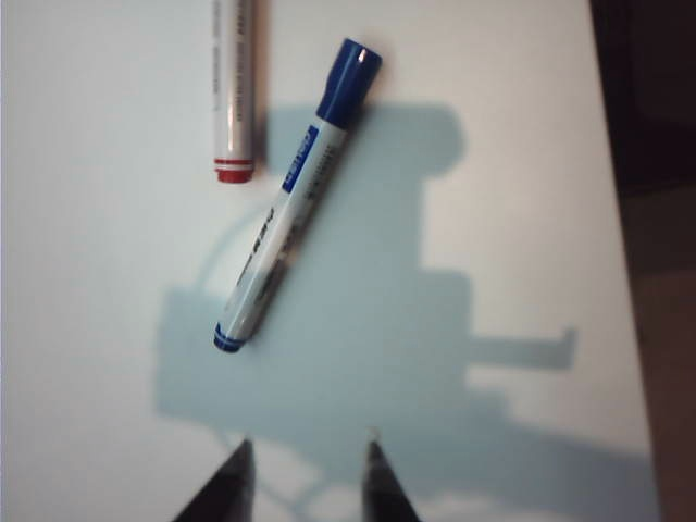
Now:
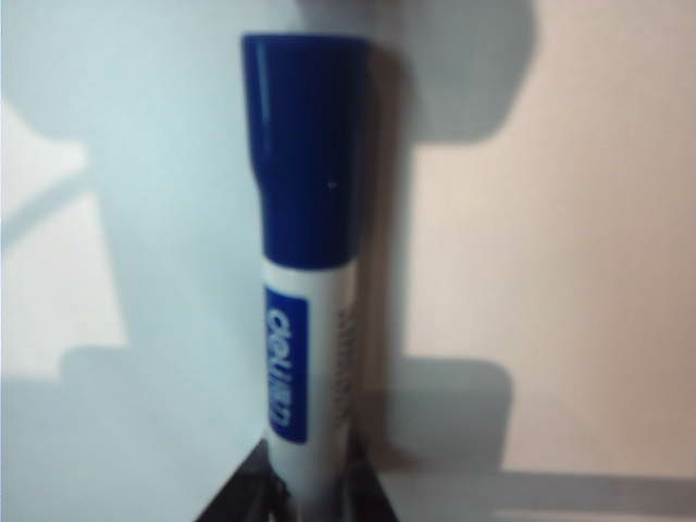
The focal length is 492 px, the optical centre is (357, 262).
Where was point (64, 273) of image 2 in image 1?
[142, 264]
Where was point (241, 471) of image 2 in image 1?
on the gripper
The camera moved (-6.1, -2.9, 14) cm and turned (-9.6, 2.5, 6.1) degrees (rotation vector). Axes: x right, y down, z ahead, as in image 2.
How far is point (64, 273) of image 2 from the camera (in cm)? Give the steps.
Same point in image 1: (142, 264)
Lens distortion: small
Without the rotation = (142, 264) rotated by (9.6, -2.5, -6.1) degrees = (111, 205)
Disparity in y = 205 - 273 = -68 px
Pixels from centre = 205 - 262 = -57 px
Depth = (focal length * move down - pixels from centre * move ahead) / disparity = (492 * (-2.9) - (-57) * 14) / (-68) = (-1426.8 - (-798)) / (-68) = -628.8 / (-68) = 9.2 cm
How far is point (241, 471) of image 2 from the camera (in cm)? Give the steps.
Same point in image 1: it moves with the camera, so can't triangulate
Estimated depth ~ 8.5 cm
